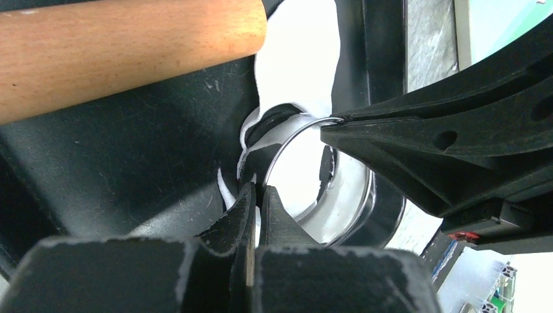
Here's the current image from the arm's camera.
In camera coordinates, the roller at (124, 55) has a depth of 0.094 metres.
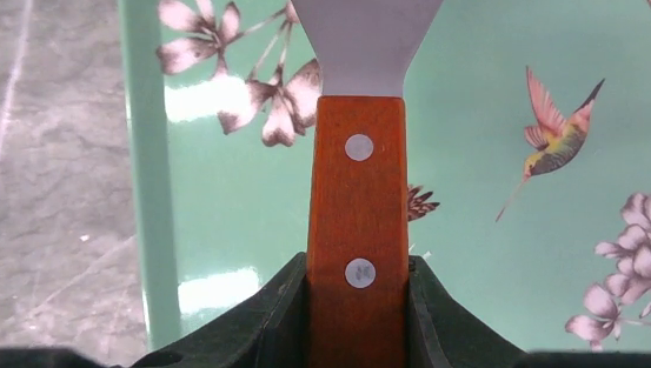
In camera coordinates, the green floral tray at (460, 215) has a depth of 0.251 metres.
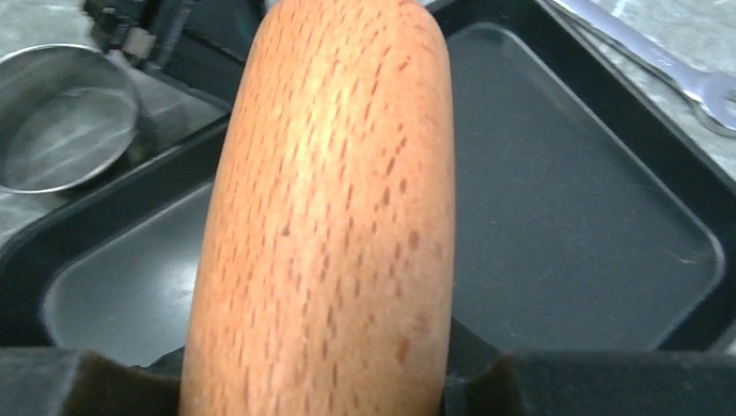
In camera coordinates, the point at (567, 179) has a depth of 0.269 metres.
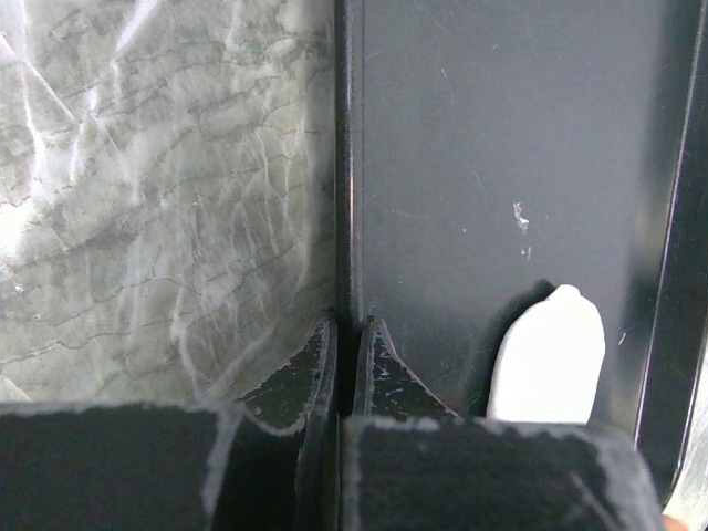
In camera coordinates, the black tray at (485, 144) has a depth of 0.175 metres.
